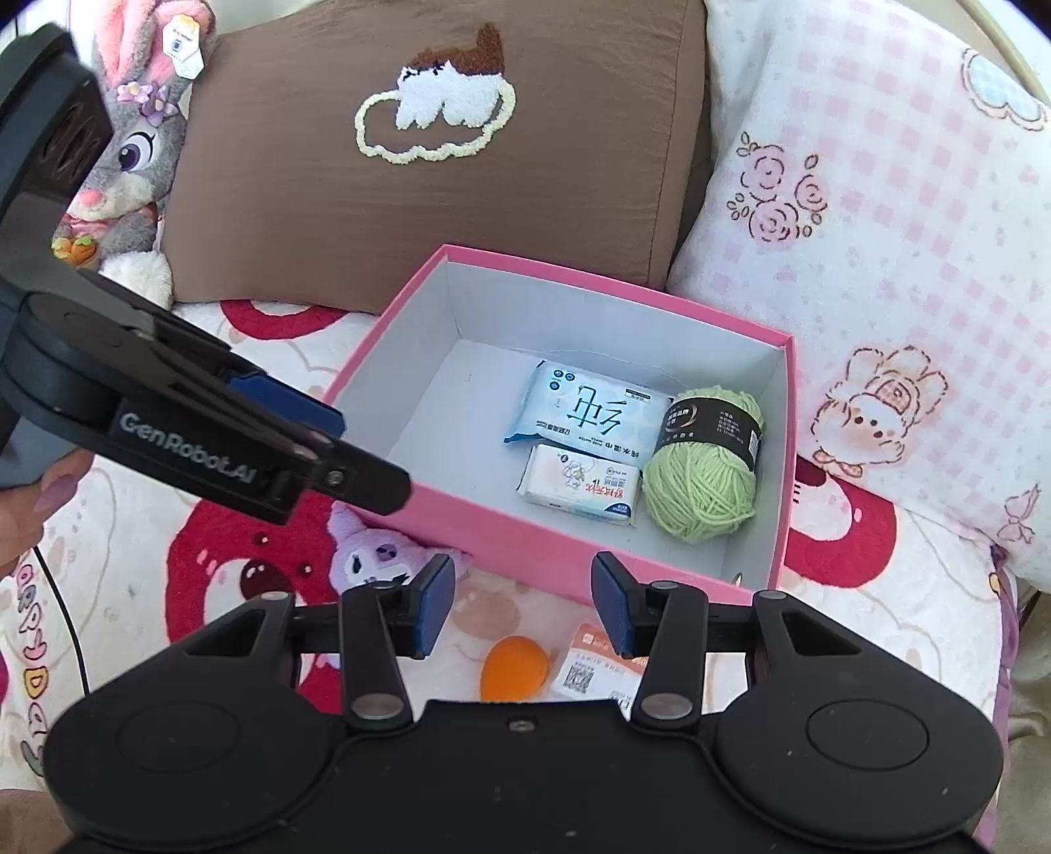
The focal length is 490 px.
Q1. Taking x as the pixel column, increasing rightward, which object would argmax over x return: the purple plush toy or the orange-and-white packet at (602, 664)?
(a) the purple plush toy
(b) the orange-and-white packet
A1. b

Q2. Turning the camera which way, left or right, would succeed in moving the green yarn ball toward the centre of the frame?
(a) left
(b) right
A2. b

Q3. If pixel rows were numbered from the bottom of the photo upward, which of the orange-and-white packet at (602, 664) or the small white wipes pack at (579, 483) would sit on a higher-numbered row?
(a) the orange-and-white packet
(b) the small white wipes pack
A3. b

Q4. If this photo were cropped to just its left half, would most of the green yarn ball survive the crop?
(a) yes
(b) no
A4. b

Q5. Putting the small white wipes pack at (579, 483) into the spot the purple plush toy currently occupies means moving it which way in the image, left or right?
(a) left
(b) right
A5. a

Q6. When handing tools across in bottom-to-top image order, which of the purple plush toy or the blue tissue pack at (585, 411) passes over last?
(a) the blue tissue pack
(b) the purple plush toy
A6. a

